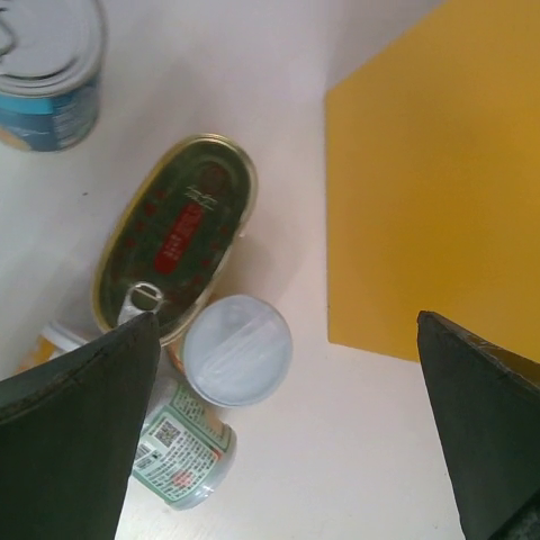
A hand sweeping in sideways from the left side of the frame would come level with which one first, the small can located at <186, 447> or the metal can located at <24, 61>?

the metal can

To slip past the metal can located at <24, 61> without contact, should the gripper travel along the left or right part of the frame?

right

In a left-right mirrored copy of this photo, which side shows the small can located at <186, 447>, left or right?

right

Would tapping the oval tin located at <171, 241> from the left move it closer to the middle of the image?

yes

